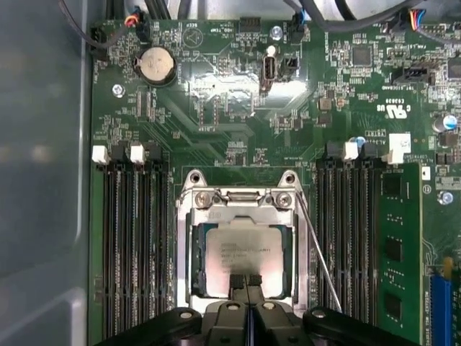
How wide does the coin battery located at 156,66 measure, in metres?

0.025 metres.

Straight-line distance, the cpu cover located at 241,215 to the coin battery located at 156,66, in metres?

0.098 metres.

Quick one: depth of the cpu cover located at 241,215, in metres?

0.161 metres.

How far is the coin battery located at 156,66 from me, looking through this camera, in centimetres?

16.5 centimetres.

